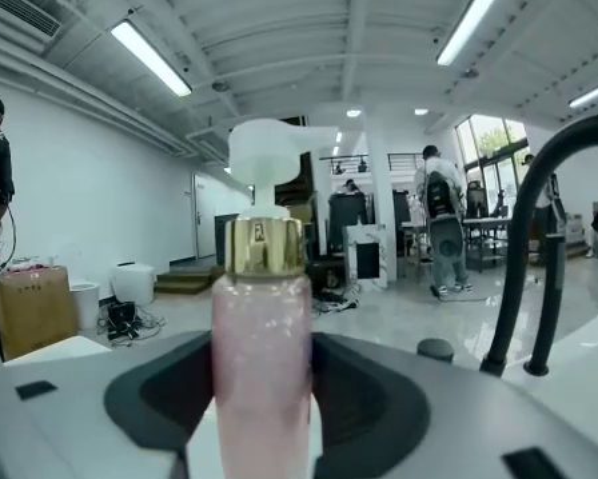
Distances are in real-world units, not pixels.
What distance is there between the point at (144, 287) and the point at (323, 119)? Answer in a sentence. The 3D distance between the point at (144, 287) and the point at (323, 119) comes to 13.2 ft.
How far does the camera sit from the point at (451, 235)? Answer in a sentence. Measured from the camera, the point at (451, 235) is 6.0 ft away.
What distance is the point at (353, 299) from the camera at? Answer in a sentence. The point at (353, 299) appears at a camera distance of 7.3 ft.
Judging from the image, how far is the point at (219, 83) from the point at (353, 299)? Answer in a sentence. The Euclidean distance from the point at (219, 83) to the point at (353, 299) measures 9.6 ft.
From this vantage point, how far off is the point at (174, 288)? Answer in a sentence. From where the picture was taken, the point at (174, 288) is about 8.5 ft away.
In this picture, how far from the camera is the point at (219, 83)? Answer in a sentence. The point at (219, 83) appears at a camera distance of 6.0 ft.
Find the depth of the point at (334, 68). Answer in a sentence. The point at (334, 68) appears at a camera distance of 7.3 ft.
